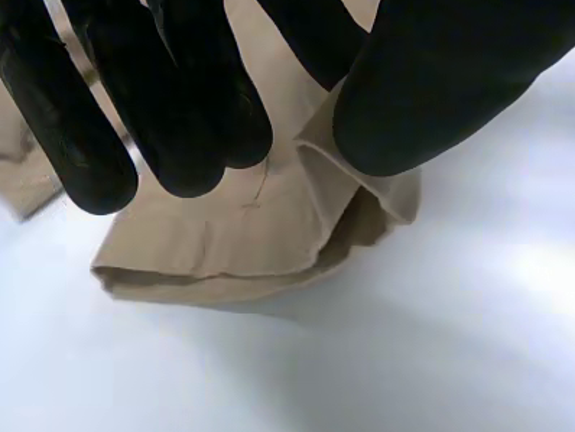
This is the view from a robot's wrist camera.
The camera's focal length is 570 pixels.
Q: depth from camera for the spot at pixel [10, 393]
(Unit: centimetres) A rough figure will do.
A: 32 centimetres
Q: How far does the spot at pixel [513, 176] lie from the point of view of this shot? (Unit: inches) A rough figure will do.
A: 9 inches
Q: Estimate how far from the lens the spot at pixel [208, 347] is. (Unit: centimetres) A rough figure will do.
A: 27 centimetres
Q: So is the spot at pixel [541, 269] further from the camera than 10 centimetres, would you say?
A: yes
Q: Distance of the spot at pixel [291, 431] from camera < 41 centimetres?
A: yes
